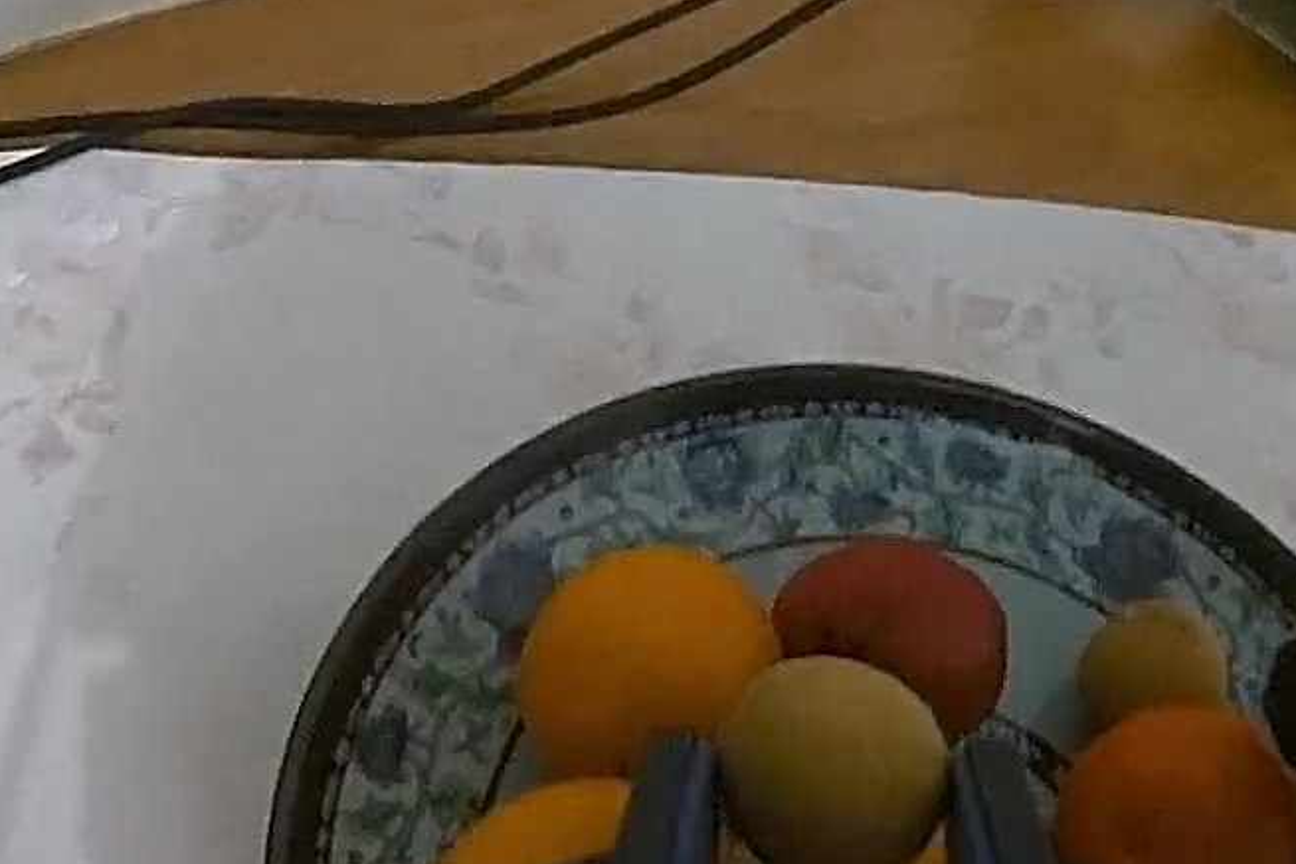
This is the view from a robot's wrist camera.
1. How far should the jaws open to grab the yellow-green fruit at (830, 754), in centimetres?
2.2
